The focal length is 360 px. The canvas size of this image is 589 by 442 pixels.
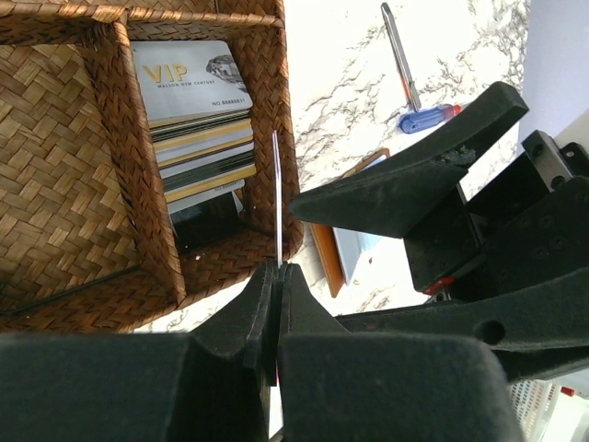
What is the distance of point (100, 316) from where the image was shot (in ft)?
0.661

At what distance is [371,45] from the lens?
37.6 cm

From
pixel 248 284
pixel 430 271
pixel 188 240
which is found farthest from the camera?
pixel 188 240

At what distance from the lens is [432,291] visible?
0.642ft

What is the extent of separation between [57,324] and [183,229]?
0.103m

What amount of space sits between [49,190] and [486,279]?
0.830 feet

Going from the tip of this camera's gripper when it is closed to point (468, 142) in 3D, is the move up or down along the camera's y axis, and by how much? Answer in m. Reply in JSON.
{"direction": "up", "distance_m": 0.058}

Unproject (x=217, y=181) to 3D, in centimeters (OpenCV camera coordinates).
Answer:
(-5.7, -3.1, 25.9)

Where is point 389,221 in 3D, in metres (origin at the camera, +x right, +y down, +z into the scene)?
(0.054, -0.002, 0.211)

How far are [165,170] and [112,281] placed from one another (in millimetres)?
87

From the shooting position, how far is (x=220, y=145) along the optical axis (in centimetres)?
25.2

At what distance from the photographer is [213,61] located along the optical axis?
247 millimetres

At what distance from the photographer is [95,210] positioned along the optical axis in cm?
23.8

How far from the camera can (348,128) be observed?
38.0 centimetres

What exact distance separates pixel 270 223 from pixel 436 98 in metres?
0.329

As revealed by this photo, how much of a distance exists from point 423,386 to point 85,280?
264mm

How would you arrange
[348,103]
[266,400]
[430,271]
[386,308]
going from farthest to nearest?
1. [386,308]
2. [348,103]
3. [430,271]
4. [266,400]

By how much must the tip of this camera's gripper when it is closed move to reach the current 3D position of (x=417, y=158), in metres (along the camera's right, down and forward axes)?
(0.066, -0.052, 0.030)

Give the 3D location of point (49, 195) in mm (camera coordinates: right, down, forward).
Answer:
(-153, -18, 219)

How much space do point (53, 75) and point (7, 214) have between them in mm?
85

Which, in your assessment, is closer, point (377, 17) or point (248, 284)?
point (248, 284)

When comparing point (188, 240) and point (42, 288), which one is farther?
point (188, 240)

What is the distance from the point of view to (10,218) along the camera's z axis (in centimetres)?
21.0

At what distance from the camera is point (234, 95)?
24.7cm

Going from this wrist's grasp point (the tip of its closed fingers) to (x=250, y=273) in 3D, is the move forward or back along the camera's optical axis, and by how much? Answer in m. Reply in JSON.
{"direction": "forward", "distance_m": 0.088}

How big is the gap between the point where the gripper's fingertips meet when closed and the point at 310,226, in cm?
19.4

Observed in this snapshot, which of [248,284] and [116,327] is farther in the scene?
[116,327]
